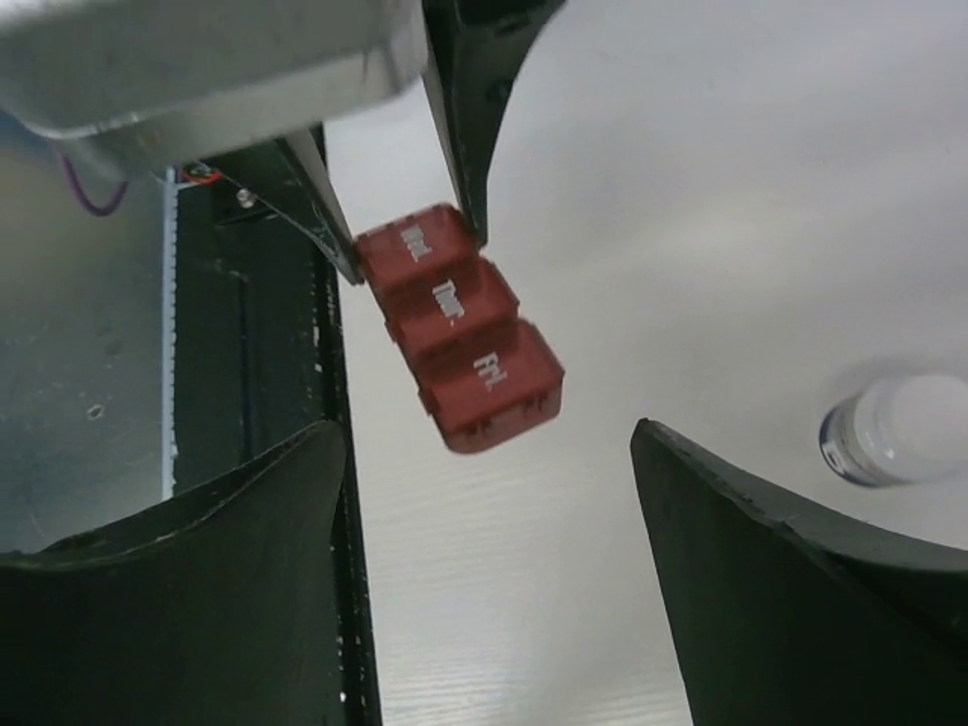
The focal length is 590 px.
State the distance between the gripper fingertips and the bottle. Measure in cm. Return JSON.

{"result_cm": 20.7}

how much distance between gripper fingers and the dark red pill box located at 492,389
Measure in cm. Return JSON.

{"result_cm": 2.3}

